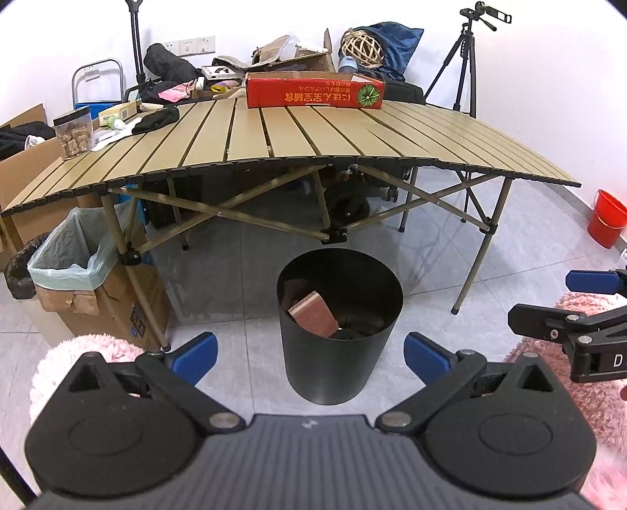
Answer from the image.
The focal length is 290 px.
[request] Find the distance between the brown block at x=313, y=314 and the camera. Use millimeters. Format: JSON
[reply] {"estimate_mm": 608}
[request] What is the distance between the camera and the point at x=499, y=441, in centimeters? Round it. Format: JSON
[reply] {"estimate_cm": 4}
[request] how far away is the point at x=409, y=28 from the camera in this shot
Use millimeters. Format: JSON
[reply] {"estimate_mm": 977}
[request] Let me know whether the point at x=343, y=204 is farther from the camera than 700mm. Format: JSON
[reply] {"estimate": true}
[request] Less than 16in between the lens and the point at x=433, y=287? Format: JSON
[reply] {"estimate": false}
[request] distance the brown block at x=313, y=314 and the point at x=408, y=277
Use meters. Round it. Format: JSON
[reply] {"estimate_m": 0.47}
